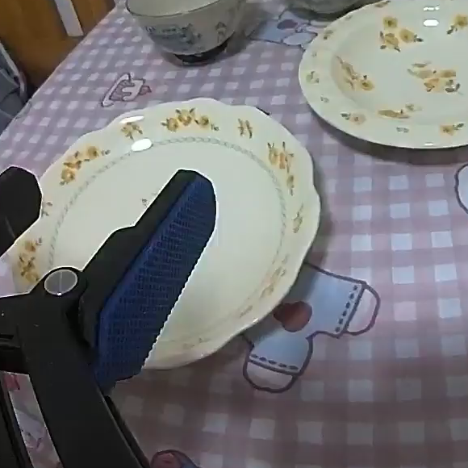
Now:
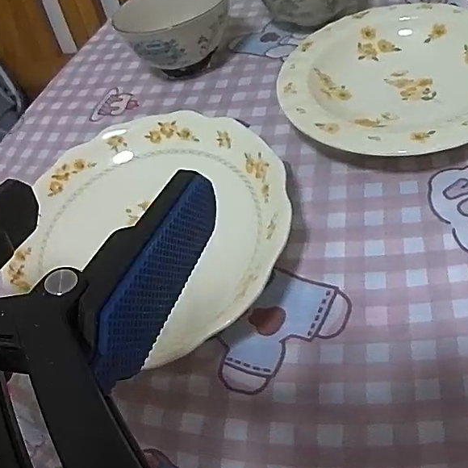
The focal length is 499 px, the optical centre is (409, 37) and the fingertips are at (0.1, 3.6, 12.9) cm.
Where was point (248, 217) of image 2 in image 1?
[271, 210]
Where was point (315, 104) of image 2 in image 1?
[339, 94]
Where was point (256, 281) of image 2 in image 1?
[285, 275]
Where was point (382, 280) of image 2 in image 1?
[409, 274]
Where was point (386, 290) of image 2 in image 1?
[415, 285]
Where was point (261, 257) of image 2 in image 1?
[287, 251]
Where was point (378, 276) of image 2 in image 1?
[406, 270]
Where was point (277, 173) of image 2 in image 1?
[303, 164]
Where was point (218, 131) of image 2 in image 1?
[239, 120]
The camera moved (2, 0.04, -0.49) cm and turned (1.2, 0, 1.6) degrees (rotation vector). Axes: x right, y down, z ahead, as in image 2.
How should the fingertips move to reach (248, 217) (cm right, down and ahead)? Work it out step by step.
Match in image 1: (271, 210)
Lens distortion: too large to triangulate
Depth by eye ≈ 29.0 cm
Right of the camera ≈ -10.2 cm
Down from the camera ≈ 11.4 cm
From the fingertips = (right, down, depth) - fingertips = (-10.2, 11.4, 29.0) - (0.1, 3.6, 12.9) = (-10.3, 7.8, 16.1) cm
Between the fingers? no
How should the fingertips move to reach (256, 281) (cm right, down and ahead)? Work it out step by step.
Match in image 1: (285, 275)
Lens distortion: too large to triangulate
Depth by eye ≈ 22.8 cm
Right of the camera ≈ -7.9 cm
Down from the camera ≈ 12.6 cm
From the fingertips = (right, down, depth) - fingertips = (-7.9, 12.6, 22.8) - (0.1, 3.6, 12.9) = (-8.0, 9.0, 9.9) cm
Between the fingers? no
